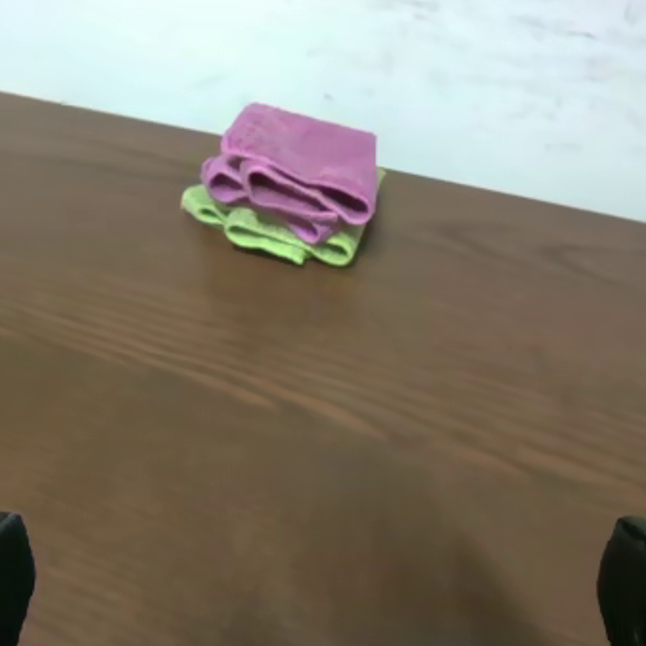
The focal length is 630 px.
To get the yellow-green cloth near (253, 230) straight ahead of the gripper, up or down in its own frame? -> Down.
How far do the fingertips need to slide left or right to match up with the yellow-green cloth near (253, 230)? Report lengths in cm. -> 4.1 centimetres left.
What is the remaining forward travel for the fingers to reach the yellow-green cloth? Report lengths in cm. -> About 35.7 centimetres.
